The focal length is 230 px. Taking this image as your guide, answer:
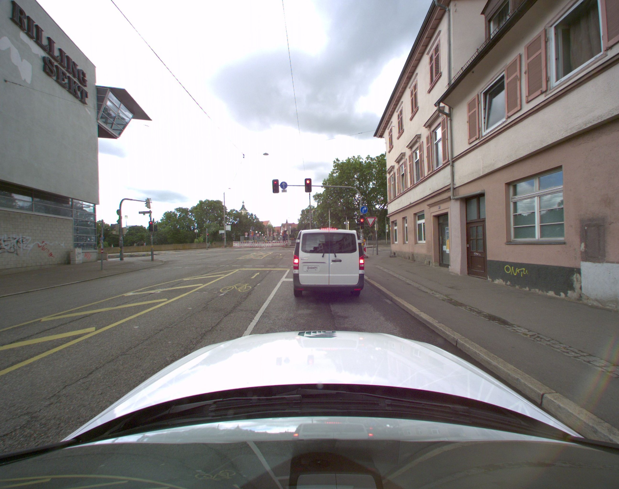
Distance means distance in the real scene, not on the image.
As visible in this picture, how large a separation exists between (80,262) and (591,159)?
86.1 ft

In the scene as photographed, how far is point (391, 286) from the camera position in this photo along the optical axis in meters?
7.29

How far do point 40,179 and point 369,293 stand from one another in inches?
770

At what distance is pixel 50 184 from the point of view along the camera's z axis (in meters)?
14.2

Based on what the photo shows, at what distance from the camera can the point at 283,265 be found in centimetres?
1399

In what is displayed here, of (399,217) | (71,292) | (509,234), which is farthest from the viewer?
(399,217)

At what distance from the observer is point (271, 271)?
11.5 meters

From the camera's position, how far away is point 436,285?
7546 millimetres

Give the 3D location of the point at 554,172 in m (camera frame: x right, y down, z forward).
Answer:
(6.02, -1.76, 5.79)

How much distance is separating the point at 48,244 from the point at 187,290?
15.4 meters

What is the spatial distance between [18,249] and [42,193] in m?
3.86

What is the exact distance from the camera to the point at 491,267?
25.3 ft

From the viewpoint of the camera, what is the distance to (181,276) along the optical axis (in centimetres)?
1023

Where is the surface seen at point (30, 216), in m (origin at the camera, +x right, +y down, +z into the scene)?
(-17.13, -1.60, 14.03)

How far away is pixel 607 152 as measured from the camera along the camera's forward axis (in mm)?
4617

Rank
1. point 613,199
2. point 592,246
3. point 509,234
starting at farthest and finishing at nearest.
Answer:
point 509,234 > point 592,246 > point 613,199

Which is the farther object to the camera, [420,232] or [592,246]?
[420,232]

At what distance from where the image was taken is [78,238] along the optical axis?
702 inches

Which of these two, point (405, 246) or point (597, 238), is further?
point (405, 246)

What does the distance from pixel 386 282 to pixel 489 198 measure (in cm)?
435

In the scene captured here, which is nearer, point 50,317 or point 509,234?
point 50,317

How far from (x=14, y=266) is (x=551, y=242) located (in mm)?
23822

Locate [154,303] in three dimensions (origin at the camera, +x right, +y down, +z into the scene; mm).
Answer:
(-4090, 1524, 5932)
